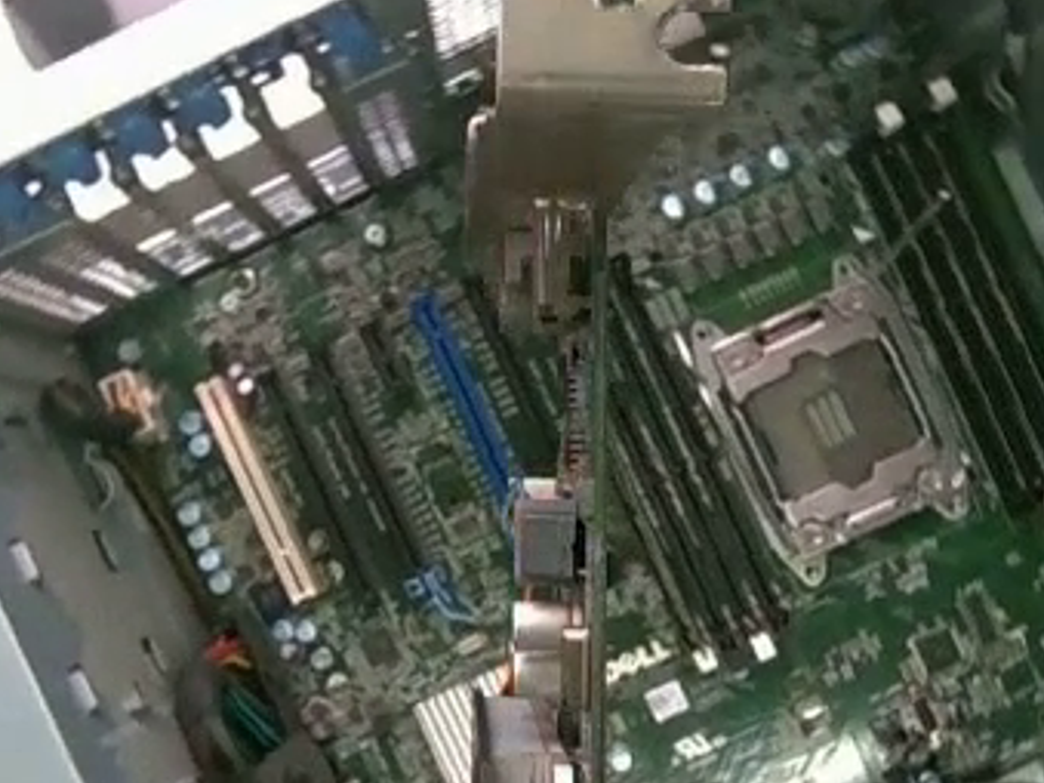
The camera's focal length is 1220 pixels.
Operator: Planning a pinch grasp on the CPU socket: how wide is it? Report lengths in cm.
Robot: Approximately 7.8 cm
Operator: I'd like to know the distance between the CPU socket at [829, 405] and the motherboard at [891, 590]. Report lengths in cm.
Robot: Approximately 7.0 cm
